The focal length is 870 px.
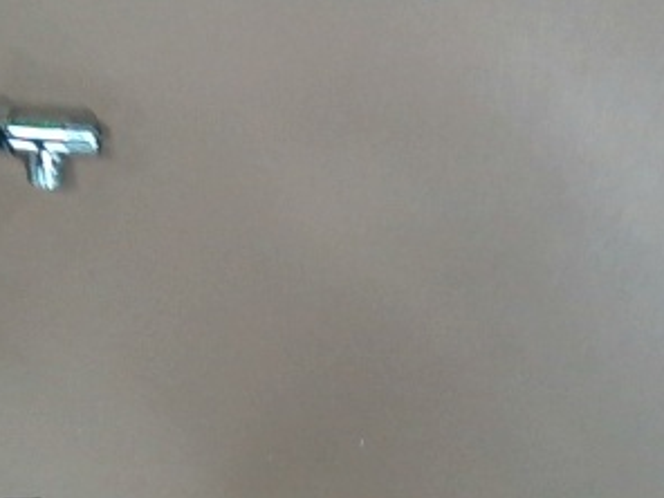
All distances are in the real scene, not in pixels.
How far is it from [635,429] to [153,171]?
1.134 feet

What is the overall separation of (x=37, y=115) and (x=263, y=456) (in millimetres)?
253

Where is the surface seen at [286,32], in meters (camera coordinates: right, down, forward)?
(-0.024, -0.114, 0.455)

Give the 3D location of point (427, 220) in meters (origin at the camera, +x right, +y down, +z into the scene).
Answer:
(0.055, -0.016, 0.500)

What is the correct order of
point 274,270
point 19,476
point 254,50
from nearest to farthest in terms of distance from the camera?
point 254,50
point 274,270
point 19,476

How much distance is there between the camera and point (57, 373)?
0.54 meters

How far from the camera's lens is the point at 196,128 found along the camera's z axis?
0.47 m

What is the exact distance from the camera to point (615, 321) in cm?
52.9

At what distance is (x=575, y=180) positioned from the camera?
19.33 inches

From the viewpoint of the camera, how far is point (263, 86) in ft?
1.53

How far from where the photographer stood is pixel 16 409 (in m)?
0.55

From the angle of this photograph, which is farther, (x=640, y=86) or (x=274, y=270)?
(x=274, y=270)

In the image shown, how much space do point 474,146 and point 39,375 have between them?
11.62 inches

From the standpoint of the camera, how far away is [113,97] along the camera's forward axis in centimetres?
46.7

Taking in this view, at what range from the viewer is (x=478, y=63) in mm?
464

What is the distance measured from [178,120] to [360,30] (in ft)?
0.36

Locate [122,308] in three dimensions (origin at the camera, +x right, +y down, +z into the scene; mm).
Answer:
(-124, 35, 518)

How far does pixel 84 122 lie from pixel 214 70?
75 mm

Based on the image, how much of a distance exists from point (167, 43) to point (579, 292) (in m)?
0.28

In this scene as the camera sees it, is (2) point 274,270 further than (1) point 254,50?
Yes

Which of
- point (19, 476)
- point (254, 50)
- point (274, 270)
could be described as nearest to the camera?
point (254, 50)

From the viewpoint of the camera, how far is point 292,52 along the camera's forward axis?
1.506ft
